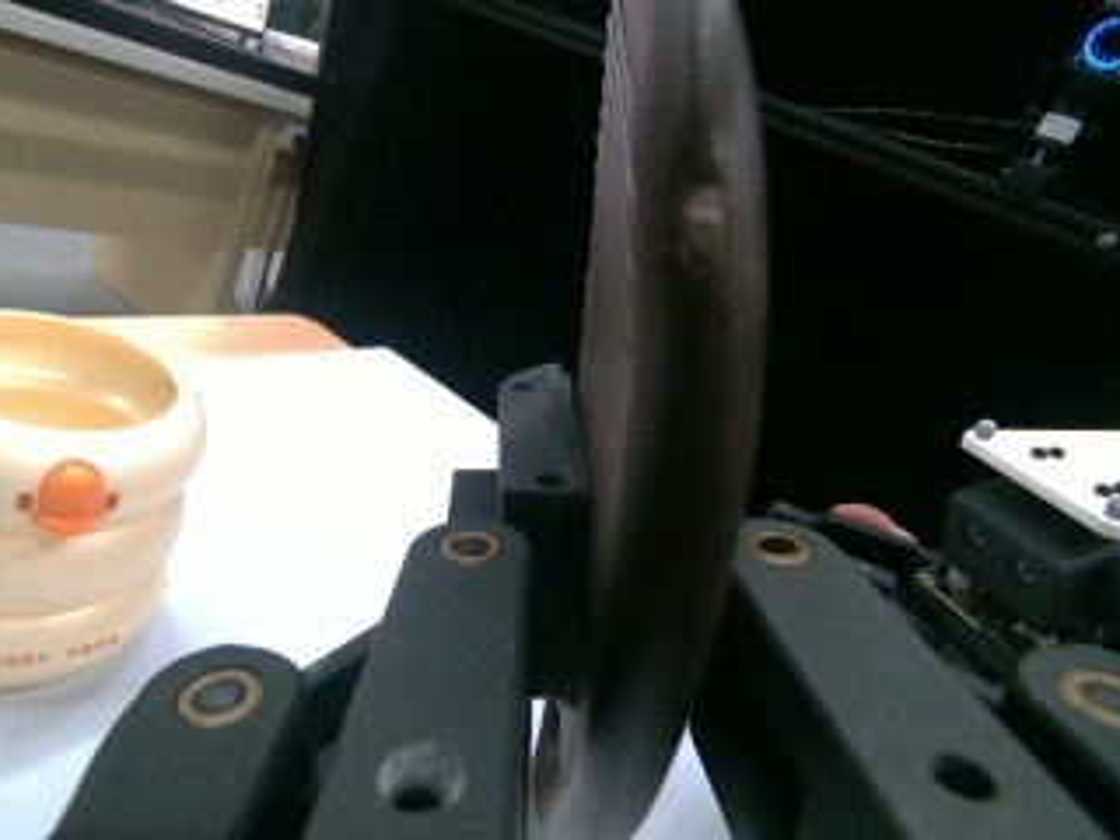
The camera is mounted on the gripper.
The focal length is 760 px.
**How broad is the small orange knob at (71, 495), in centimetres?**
~2 centimetres

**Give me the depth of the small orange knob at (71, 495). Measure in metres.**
~0.21 metres

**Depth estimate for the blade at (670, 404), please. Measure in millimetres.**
~58 millimetres

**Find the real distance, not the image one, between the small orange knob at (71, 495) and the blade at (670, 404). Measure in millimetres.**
~207 millimetres

